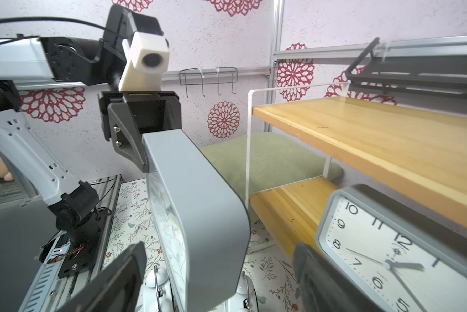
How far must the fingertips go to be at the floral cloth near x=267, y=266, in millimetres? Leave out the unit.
382

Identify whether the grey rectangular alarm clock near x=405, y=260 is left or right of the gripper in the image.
right

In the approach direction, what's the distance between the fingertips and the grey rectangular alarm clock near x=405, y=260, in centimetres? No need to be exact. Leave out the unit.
5

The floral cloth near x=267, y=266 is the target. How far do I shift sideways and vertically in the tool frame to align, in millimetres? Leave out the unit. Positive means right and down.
[109, 310]

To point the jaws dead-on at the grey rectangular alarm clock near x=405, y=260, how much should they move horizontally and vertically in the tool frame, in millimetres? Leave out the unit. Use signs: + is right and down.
[183, 76]

